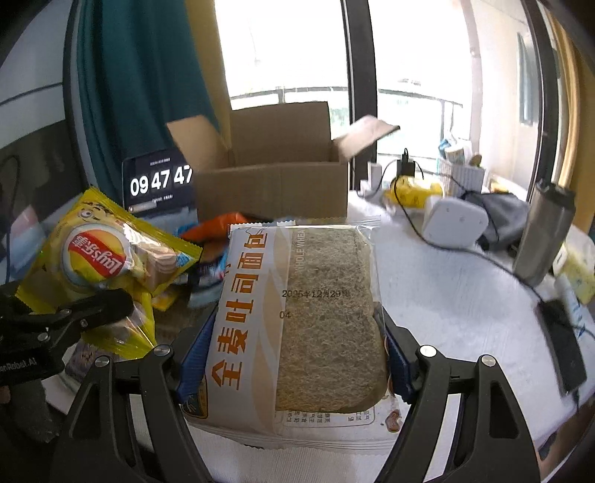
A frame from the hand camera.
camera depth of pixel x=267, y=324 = 3.7 in
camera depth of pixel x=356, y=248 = 4.7 in
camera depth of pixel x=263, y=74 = 62.1 in
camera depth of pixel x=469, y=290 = 9.9 in
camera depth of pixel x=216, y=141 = 19.7 in
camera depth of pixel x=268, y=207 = 14.6 in
